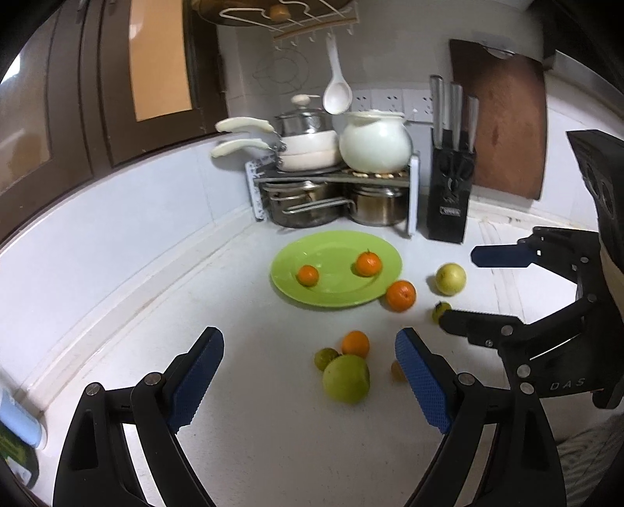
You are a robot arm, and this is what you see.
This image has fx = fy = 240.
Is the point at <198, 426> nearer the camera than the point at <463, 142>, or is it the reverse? point at <198, 426>
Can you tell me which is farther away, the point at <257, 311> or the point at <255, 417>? point at <257, 311>
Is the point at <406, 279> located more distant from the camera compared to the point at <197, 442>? Yep.
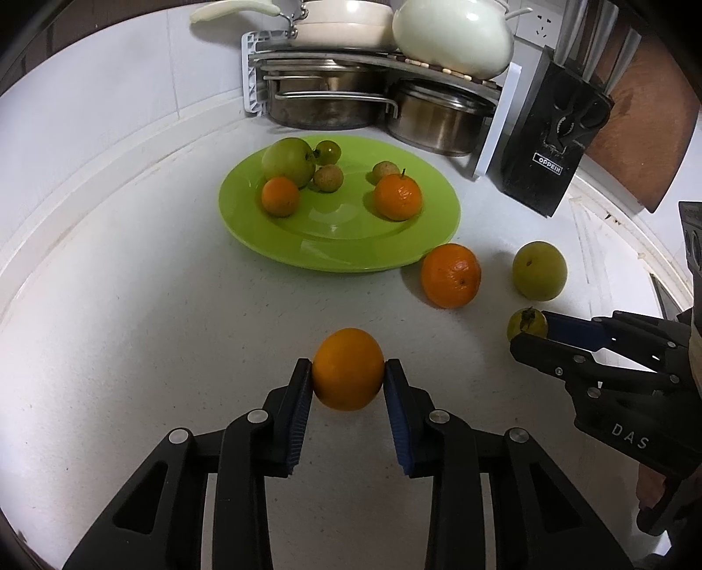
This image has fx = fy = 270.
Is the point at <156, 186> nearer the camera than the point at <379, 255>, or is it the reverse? point at <379, 255>
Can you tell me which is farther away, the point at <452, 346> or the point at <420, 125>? point at <420, 125>
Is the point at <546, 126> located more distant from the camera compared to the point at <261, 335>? Yep.
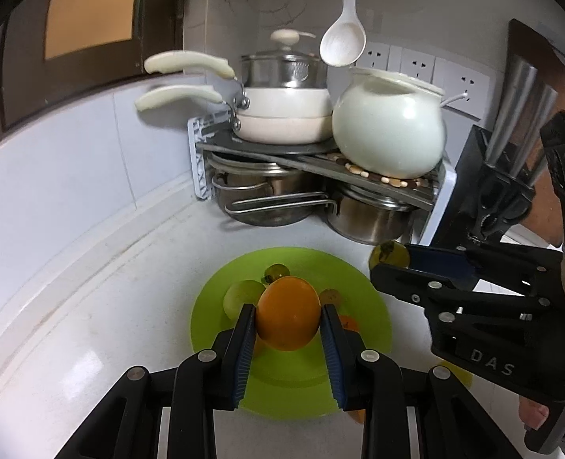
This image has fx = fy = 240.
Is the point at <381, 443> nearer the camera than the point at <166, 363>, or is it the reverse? point at <381, 443>
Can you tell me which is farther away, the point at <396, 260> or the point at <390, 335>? point at <390, 335>
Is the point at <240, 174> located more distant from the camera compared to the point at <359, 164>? Yep.
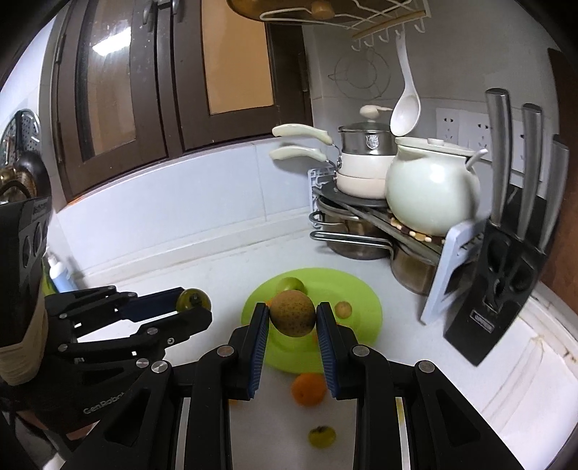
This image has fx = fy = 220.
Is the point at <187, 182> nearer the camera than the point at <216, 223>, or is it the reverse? point at <187, 182>
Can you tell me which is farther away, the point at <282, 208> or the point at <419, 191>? point at <282, 208>
